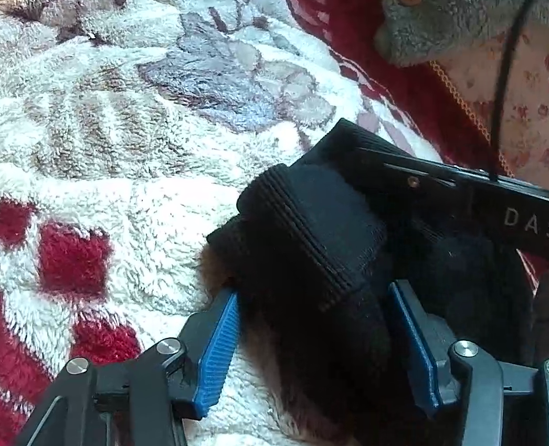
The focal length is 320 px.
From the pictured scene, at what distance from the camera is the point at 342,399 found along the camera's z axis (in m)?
0.116

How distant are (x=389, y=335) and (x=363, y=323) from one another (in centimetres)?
1.2

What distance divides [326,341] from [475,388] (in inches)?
2.25

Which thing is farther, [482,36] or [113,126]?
[482,36]

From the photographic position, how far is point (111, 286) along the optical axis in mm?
103

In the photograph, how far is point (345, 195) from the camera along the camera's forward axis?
132mm

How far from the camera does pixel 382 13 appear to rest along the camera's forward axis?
0.296 meters

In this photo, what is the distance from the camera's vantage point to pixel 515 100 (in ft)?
0.971

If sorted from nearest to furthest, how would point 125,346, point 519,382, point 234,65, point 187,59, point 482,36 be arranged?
1. point 519,382
2. point 125,346
3. point 187,59
4. point 234,65
5. point 482,36

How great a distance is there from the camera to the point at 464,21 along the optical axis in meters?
0.258

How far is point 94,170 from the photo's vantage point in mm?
120

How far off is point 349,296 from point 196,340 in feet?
0.161

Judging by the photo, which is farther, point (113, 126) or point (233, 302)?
point (113, 126)

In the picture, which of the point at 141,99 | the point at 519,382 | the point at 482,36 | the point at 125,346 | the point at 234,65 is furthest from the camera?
the point at 482,36

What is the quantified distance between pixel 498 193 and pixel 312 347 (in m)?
0.086

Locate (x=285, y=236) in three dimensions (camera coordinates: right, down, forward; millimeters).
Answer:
(4, 4, 104)

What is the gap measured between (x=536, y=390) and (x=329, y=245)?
0.078 metres

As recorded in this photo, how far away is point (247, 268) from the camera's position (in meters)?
0.114

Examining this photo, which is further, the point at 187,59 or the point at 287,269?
the point at 187,59

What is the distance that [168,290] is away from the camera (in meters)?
0.112

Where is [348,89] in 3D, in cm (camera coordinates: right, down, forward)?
(6.1, -11.4, 25.3)

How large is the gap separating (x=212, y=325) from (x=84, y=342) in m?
0.046

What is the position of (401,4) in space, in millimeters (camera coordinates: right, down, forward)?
(135, -246, 281)
